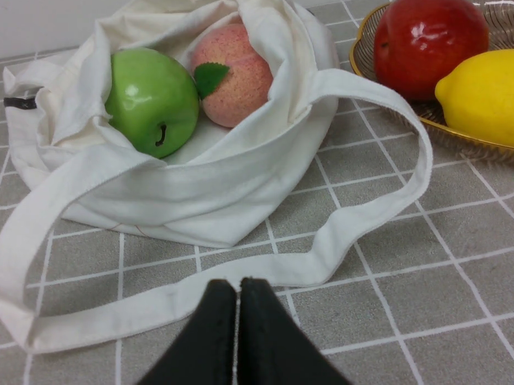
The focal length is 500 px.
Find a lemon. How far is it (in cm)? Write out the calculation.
Location: (512, 95)
Edge pixels: (506, 49), (506, 145)
Size in pixels = 145 − 49 = 96 px
Physical size ≈ 6.4 cm
Distance = focal length × physical size ÷ size in pixels = 500 × 6.4 ÷ 96 = 33.3 cm
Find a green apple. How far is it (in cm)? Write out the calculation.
Location: (150, 98)
Edge pixels: (108, 97), (198, 109)
Size in pixels = √((198 − 108)² + (109 − 97)²) = 91 px
Physical size ≈ 6.6 cm
Distance = focal length × physical size ÷ size in pixels = 500 × 6.6 ÷ 91 = 36.3 cm
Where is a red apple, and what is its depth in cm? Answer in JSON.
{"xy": [428, 40], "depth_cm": 34.6}
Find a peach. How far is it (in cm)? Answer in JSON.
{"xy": [236, 78], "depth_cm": 35.3}
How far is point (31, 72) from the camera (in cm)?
40.3
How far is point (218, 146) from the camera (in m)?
0.281
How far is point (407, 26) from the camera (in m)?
0.353
